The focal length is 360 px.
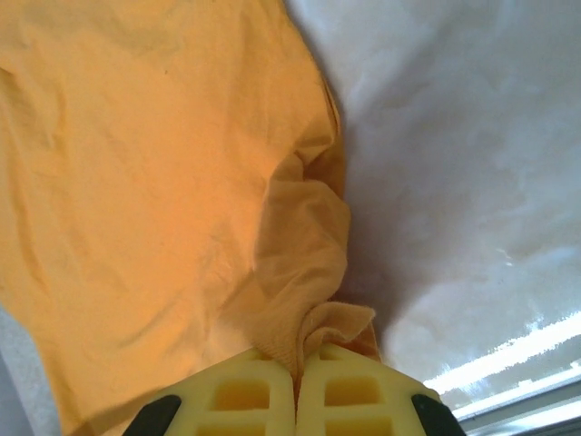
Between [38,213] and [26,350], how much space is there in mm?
303

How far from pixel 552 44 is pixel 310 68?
0.11m

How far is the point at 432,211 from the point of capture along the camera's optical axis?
17.1 centimetres

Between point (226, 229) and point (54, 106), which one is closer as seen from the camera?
point (226, 229)

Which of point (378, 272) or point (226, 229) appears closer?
point (378, 272)

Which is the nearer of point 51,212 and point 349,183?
point 349,183

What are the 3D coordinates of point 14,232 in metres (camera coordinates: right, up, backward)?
(-0.390, -0.016, -0.500)

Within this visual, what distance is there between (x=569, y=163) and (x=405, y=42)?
8.7 centimetres

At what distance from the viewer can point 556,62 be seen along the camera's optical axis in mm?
135

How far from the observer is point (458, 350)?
0.17 m

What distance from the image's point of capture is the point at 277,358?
76 millimetres

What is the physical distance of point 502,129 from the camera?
0.488 feet

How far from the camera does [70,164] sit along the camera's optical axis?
0.39 meters

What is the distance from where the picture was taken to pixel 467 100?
6.07 inches

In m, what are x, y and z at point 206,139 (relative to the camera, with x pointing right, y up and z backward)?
(-0.059, 0.058, -0.249)

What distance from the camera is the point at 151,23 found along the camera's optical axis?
0.867ft

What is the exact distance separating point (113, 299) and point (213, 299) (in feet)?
0.53

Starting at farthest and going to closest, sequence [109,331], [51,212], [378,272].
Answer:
[51,212] → [109,331] → [378,272]

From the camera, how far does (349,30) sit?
180 millimetres

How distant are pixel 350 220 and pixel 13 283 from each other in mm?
564

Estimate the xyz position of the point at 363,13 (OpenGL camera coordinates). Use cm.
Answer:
(3.6, 10.2, -17.4)

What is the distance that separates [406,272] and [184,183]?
17.7 centimetres

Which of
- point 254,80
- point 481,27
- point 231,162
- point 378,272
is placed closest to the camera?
point 481,27
